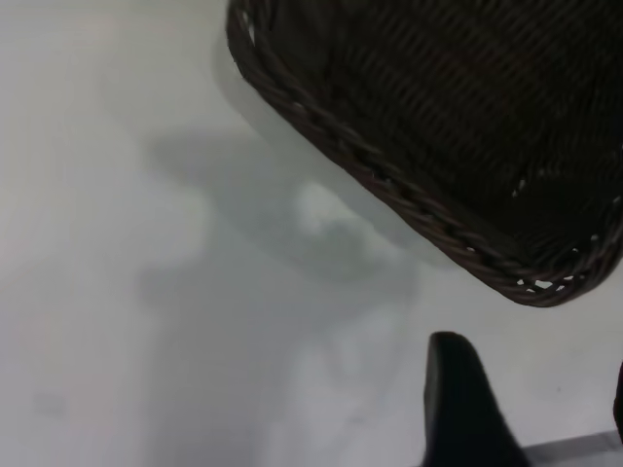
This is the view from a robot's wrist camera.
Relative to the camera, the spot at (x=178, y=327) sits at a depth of 344 millimeters.
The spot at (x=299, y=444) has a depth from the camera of 357 millimeters.
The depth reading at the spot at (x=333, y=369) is 356 millimeters.
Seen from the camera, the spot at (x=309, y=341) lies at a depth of 353 millimeters.
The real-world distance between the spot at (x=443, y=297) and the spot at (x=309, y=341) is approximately 85 millimeters.
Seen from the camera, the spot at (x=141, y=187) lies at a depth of 338 millimeters.
